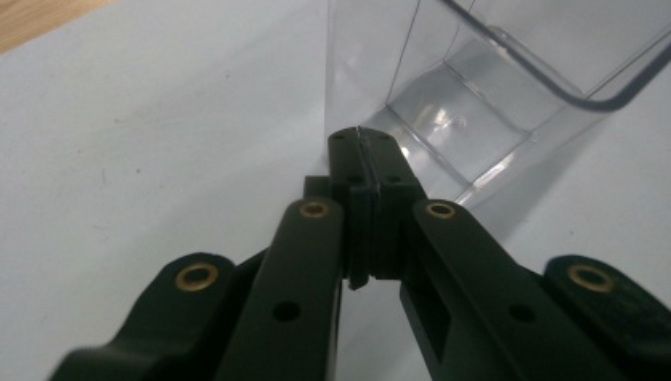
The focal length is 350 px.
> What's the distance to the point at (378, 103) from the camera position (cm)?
17.1cm.
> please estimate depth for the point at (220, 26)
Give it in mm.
Looks like 181mm.
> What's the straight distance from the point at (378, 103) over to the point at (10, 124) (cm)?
Estimated: 16.8cm.
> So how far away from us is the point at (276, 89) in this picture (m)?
The camera is 0.168m from the point at (276, 89).
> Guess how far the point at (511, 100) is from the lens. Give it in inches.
It's 6.9in away.
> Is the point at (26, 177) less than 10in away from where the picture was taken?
yes
